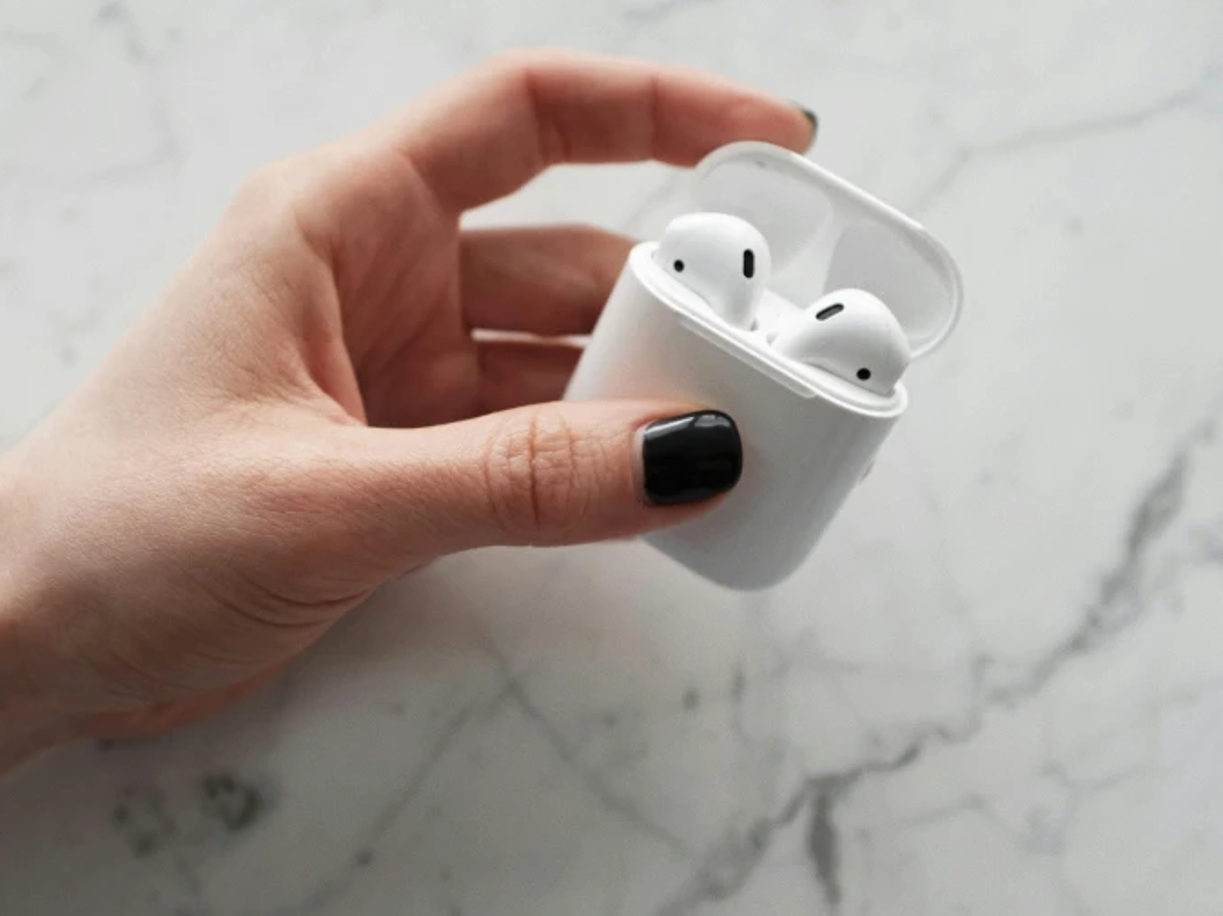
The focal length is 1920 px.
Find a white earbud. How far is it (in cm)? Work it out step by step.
Location: (850, 340)
Endpoints: (792, 323), (909, 358)
Size in pixels = √((909 − 792)² + (358 − 323)²) = 122 px
Physical size ≈ 1.6 cm
Depth = focal length × physical size ÷ size in pixels = 1920 × 1.6 ÷ 122 = 25.2 cm
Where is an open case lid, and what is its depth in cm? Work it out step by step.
Location: (833, 238)
Endpoints: (704, 158), (958, 314)
Size in pixels = √((958 − 704)² + (314 − 158)²) = 298 px
Physical size ≈ 4.4 cm
Depth = focal length × physical size ÷ size in pixels = 1920 × 4.4 ÷ 298 = 28.3 cm
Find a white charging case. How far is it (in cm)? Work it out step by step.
Location: (748, 372)
Endpoints: (715, 579), (817, 165)
Size in pixels = √((817 − 715)² + (579 − 165)²) = 426 px
Physical size ≈ 6.1 cm
Depth = focal length × physical size ÷ size in pixels = 1920 × 6.1 ÷ 426 = 27.5 cm
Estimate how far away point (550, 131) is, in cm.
30.8
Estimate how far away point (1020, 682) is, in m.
0.314
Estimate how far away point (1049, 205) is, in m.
0.330
